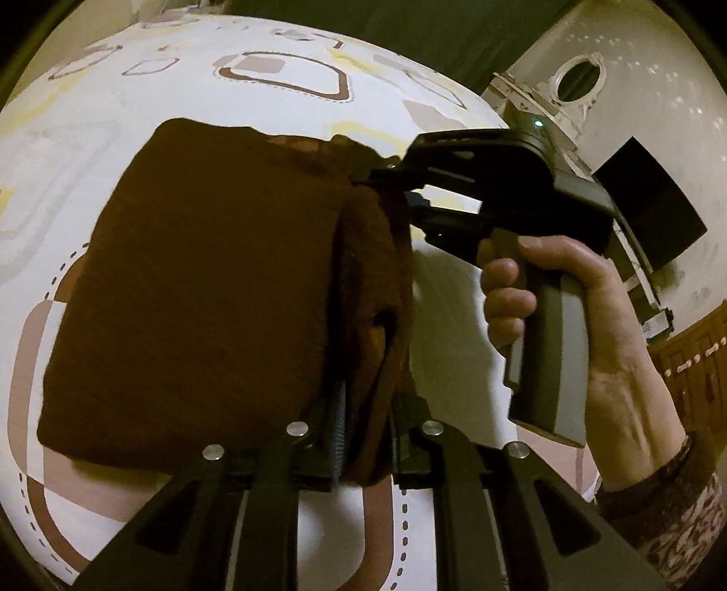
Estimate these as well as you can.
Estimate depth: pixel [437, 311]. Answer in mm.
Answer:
229 millimeters
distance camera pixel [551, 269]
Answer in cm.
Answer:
13.2 centimeters
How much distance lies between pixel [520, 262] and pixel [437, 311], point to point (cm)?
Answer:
9.5 centimeters
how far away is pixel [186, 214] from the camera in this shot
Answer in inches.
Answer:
5.2 inches
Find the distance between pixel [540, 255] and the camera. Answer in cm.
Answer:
13.1 centimeters
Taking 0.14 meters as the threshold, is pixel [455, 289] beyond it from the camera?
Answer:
yes
